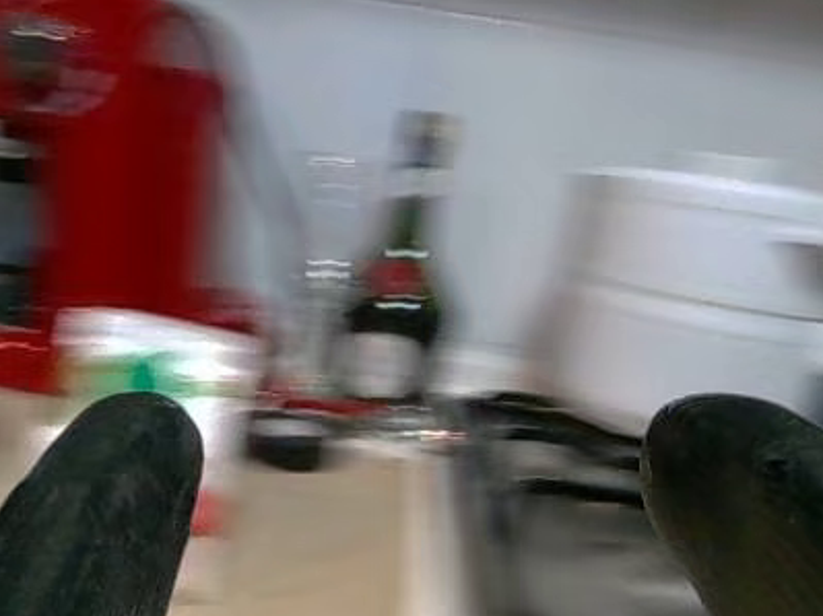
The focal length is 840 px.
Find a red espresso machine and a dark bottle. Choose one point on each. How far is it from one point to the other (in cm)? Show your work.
Red espresso machine: pixel (91, 66), depth ~ 53.5 cm
Dark bottle: pixel (392, 318), depth ~ 65.1 cm
Offset across the image ~ 25.3 cm
Depth offset = 65.1 - 53.5 = 11.6 cm
Total distance = sqrt(offset across the image**2 + depth offset**2) = sqrt(25.3**2 + 11.6**2) = 27.8 cm
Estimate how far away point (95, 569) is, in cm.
6.6
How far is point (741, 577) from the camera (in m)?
0.082
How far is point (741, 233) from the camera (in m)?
0.519
